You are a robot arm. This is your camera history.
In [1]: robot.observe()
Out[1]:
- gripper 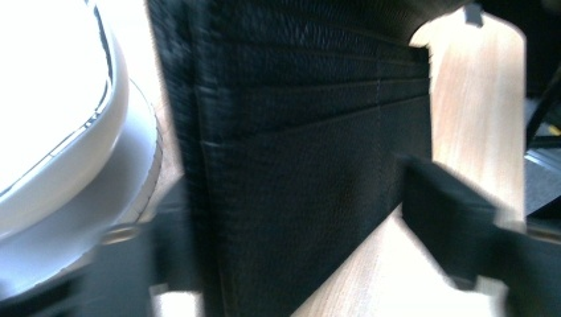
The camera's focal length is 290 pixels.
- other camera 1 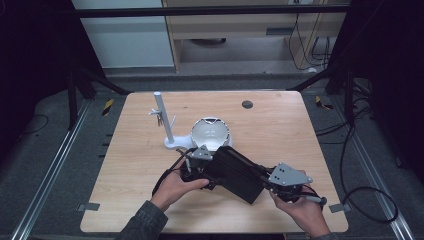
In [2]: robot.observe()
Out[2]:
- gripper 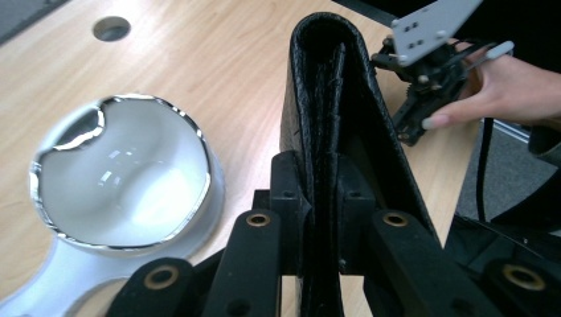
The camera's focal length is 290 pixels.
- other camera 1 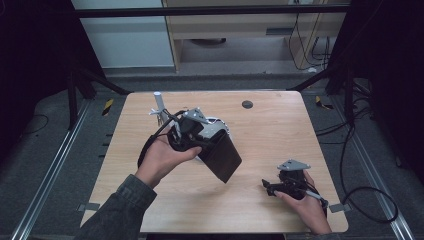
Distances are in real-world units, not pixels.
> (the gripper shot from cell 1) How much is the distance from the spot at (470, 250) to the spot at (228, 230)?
5.6 cm
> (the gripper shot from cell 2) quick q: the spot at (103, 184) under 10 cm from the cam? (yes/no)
no
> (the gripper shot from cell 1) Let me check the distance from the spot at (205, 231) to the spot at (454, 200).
6.0 cm
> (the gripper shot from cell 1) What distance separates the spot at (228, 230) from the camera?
7.1 cm
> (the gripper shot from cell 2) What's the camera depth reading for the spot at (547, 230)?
41.1 cm
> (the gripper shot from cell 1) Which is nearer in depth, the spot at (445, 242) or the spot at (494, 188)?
the spot at (445, 242)
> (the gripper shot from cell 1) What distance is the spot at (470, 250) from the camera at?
6.3 cm
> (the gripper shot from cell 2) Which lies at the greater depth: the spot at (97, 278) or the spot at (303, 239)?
the spot at (97, 278)
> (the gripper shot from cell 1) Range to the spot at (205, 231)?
7.0 cm
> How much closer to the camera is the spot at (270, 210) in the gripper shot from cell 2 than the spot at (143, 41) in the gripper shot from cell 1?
15.6 cm
